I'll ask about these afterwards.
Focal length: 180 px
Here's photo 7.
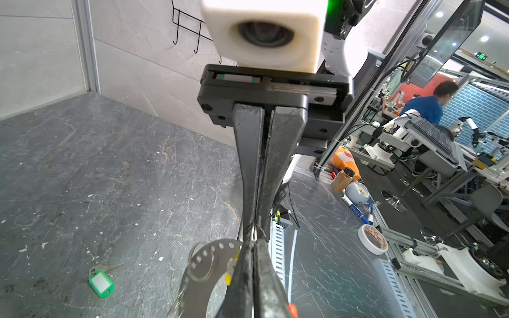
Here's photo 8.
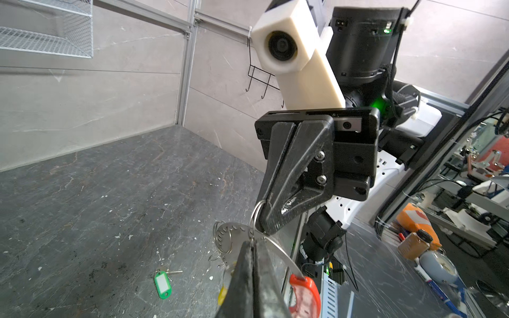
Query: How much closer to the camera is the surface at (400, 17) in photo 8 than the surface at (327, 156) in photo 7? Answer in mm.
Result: 635 millimetres
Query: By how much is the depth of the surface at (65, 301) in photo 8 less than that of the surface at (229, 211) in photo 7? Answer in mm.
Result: 228 millimetres
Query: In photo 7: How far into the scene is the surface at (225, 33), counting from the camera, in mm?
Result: around 60 millimetres
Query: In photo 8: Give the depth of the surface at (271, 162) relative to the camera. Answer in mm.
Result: around 128 millimetres
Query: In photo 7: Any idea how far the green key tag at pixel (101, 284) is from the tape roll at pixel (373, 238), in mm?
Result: around 739 millimetres
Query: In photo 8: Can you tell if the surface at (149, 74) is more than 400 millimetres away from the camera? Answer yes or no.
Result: yes
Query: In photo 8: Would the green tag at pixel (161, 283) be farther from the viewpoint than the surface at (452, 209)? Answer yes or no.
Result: no
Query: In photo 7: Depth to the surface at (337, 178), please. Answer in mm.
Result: around 758 millimetres
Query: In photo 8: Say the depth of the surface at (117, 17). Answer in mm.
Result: around 536 millimetres
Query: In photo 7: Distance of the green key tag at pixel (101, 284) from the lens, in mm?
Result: around 313 millimetres
